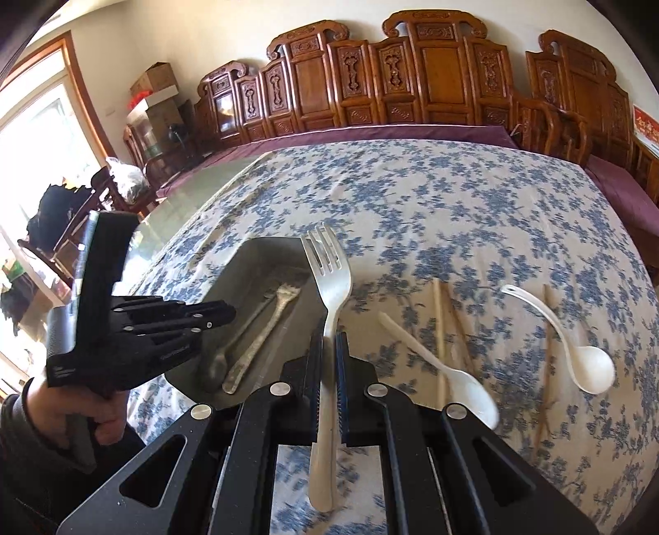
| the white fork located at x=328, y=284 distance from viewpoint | 15.8cm. |
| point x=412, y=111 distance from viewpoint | 100.0cm. |
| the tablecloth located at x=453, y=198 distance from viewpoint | 36.5cm. |
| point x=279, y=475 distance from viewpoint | 16.9cm. |
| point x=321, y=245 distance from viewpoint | 17.4cm. |
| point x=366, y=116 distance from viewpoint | 111.2cm. |
